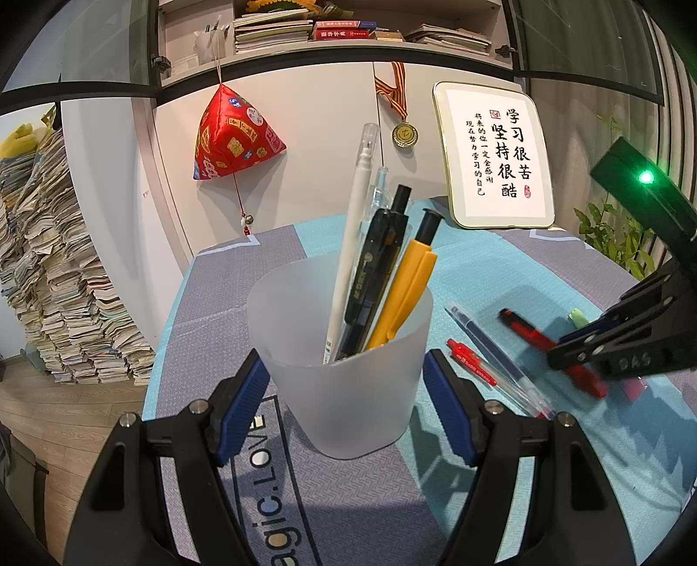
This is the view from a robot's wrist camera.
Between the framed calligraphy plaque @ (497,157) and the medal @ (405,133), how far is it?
30.5 cm

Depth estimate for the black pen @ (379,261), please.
9.1 cm

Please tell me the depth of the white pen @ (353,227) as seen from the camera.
9.3 cm

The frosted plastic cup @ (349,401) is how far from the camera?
8.7 cm

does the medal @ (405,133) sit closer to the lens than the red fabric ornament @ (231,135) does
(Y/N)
N

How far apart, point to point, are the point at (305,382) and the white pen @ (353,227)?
5.5 cm

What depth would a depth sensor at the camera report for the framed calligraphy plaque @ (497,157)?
32.5 cm

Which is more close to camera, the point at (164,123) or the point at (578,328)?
the point at (578,328)

